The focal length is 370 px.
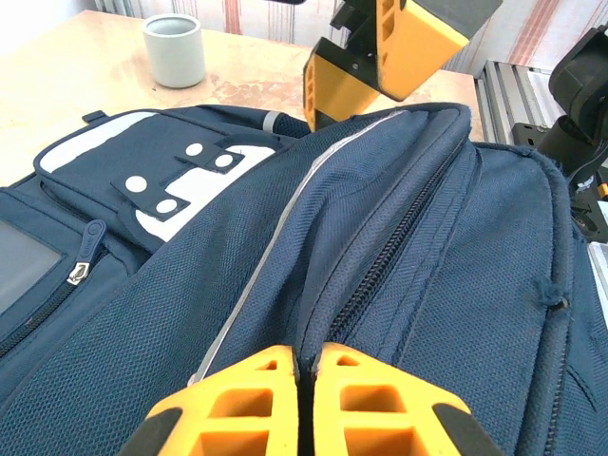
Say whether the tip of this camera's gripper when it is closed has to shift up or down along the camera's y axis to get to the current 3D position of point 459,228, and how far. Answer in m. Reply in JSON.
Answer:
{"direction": "up", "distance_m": 0.034}

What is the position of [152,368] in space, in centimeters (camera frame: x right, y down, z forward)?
(-6.0, 5.6, 14.9)

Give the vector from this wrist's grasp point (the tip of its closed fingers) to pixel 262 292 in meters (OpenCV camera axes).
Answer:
(-0.014, -0.014, 0.026)

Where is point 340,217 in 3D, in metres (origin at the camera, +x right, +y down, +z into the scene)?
(0.014, -0.004, 0.132)

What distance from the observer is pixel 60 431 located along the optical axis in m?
0.140

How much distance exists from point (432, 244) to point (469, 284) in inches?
0.72

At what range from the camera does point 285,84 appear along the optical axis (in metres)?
0.549

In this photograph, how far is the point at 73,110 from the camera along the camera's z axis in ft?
1.540

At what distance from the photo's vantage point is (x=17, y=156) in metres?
0.405

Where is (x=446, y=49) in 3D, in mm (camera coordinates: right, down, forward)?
(62, -76, 157)

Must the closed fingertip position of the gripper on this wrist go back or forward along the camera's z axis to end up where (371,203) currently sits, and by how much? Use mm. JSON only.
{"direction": "forward", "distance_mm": 40}

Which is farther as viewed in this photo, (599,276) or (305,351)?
(599,276)

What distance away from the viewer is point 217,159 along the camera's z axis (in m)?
0.291

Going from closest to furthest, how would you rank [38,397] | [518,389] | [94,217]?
[518,389] → [38,397] → [94,217]

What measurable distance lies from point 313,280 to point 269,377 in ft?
0.137

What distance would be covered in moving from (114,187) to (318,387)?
0.251 meters

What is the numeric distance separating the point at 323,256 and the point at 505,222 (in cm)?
7.1

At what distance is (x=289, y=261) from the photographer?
12.5cm

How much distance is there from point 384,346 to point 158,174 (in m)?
0.230

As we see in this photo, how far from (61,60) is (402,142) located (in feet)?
1.991

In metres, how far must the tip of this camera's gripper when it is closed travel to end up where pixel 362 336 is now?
0.019

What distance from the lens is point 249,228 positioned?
172 mm

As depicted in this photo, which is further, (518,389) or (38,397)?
(38,397)

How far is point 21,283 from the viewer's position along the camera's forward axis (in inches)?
8.82

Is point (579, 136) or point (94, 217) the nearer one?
point (94, 217)

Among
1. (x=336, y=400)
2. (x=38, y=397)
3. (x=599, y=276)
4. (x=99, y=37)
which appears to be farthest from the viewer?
(x=99, y=37)

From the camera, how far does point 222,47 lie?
62.0cm
